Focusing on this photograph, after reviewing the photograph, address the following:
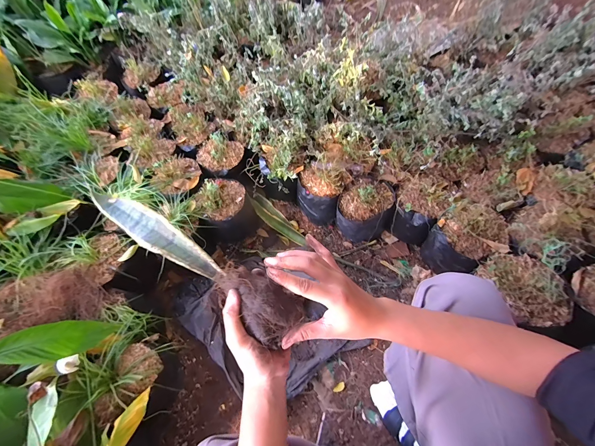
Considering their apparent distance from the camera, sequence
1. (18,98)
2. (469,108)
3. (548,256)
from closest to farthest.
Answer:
(548,256) → (469,108) → (18,98)

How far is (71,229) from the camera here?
2.357ft

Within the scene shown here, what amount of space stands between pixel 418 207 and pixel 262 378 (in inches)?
22.89

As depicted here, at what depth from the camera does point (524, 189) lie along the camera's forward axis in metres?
0.646

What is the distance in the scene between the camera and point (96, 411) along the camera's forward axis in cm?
51.0

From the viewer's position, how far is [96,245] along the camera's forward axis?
2.230 ft

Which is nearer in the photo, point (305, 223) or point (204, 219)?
point (204, 219)

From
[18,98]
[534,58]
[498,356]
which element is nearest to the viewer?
[498,356]

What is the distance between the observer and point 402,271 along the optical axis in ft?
2.470

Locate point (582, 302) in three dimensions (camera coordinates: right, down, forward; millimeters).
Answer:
(549, 154, 498)

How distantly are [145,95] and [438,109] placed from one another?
1011 mm

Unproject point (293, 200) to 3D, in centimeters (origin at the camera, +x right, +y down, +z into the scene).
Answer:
(-1.5, -7.8, 87.8)

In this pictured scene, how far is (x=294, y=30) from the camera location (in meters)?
1.022

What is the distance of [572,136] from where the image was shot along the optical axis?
70.2 cm

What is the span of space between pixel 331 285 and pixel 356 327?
0.058 m

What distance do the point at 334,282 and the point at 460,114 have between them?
2.216 feet

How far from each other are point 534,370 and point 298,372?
0.499 meters

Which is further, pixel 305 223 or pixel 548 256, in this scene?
pixel 305 223

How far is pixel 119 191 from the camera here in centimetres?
73.4

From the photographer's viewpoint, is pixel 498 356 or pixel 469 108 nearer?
pixel 498 356

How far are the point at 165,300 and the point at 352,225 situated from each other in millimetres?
599

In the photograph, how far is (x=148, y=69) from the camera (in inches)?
40.18

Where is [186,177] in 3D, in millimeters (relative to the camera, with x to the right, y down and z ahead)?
(-331, -135, 770)
